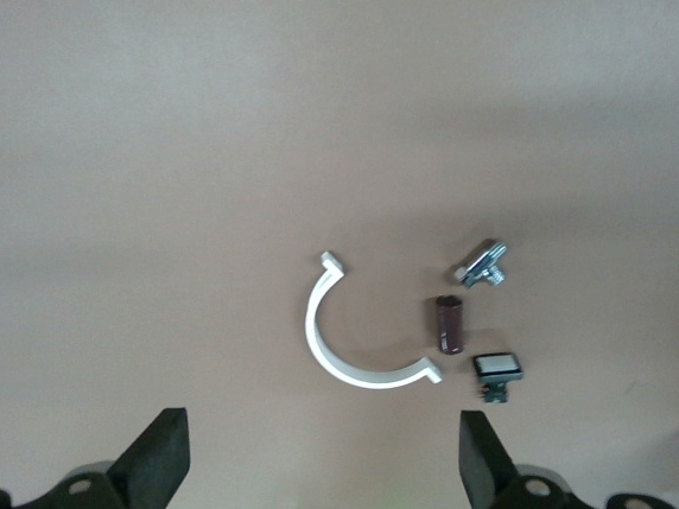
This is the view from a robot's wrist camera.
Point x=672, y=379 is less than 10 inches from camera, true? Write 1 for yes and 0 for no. 0
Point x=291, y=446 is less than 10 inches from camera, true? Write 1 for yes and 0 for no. 0
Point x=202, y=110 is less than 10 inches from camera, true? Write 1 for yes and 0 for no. 0
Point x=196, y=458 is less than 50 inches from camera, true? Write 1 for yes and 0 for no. 1
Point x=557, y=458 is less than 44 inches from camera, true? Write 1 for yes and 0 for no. 1
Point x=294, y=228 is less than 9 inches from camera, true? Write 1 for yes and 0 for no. 0
